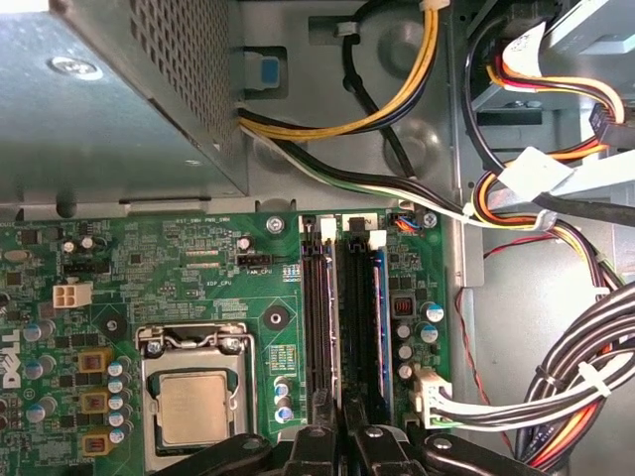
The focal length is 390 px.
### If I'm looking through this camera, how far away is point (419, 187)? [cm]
Roughly 18.1 cm from the viewpoint.

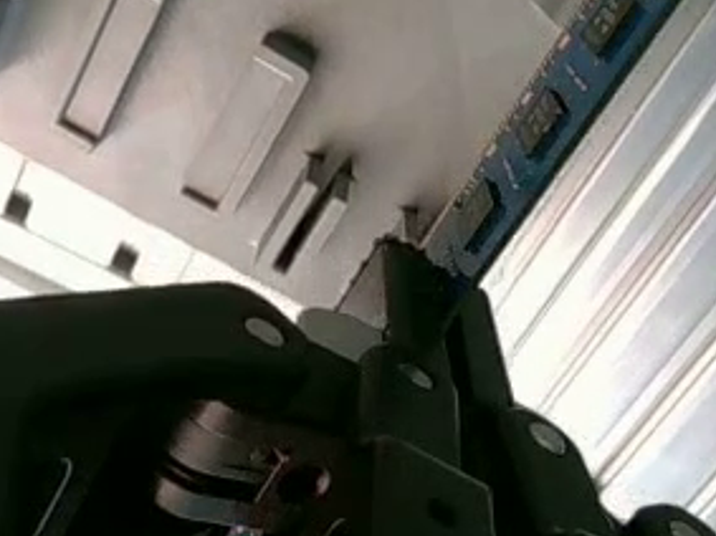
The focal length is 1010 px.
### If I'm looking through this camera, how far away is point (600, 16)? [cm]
Roughly 14.9 cm from the viewpoint.

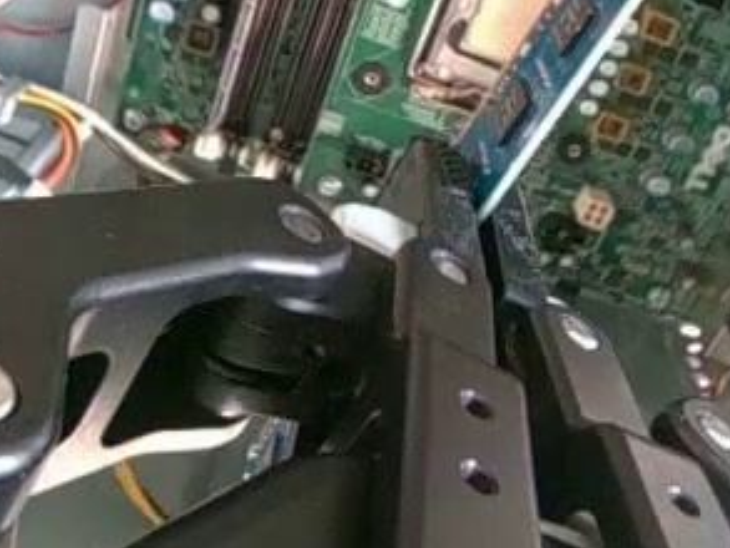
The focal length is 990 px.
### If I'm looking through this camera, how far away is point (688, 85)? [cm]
Roughly 33.4 cm from the viewpoint.

